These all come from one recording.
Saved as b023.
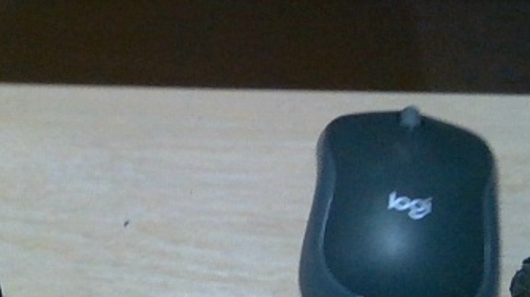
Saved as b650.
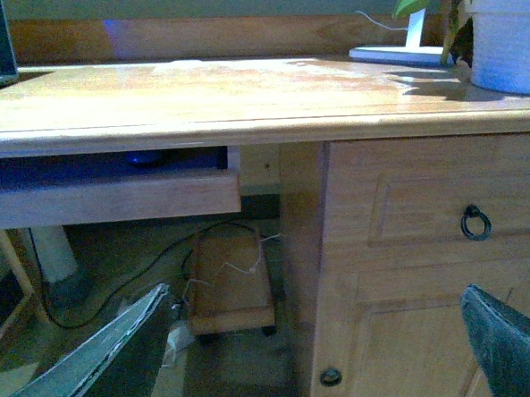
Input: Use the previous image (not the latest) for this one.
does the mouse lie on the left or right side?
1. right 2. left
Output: 1
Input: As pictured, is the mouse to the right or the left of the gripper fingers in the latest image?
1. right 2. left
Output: 2
